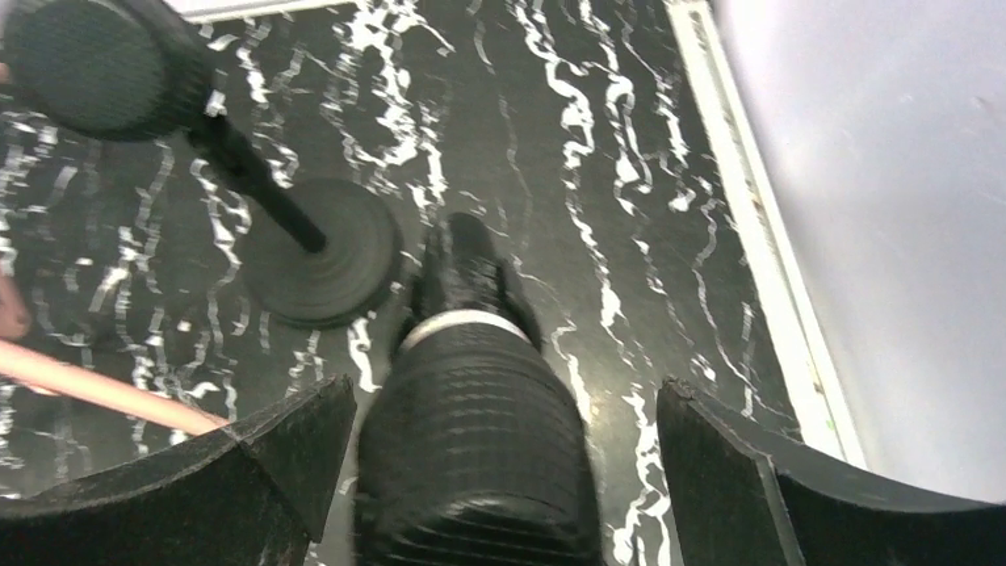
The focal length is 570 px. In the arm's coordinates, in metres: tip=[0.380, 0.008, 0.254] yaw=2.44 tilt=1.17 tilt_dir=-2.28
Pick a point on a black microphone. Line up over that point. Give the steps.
Black microphone: pixel (477, 502)
Going straight down, the gripper lands at: (500, 388)
Error right in the image ≈ -0.001 m
Error up in the image ≈ -0.028 m
Image right, in the arm's axes = (cos(yaw), sin(yaw)) = (cos(2.44), sin(2.44)) = (-0.764, 0.645)
Image up, in the arm's axes = (-sin(yaw), cos(yaw)) = (-0.645, -0.764)
Move = error right × image right + error up × image up = -0.001 × (-0.764, 0.645) + (-0.028) × (-0.645, -0.764) = (0.019, 0.021) m
Target = tip + move = (0.380, 0.008) + (0.019, 0.021) = (0.399, 0.029) m
Length of the move = √(0.019² + 0.021²) = 0.028 m
Lined up before moving (within 0.02 m)? 0.028 ≥ 0.02, so no
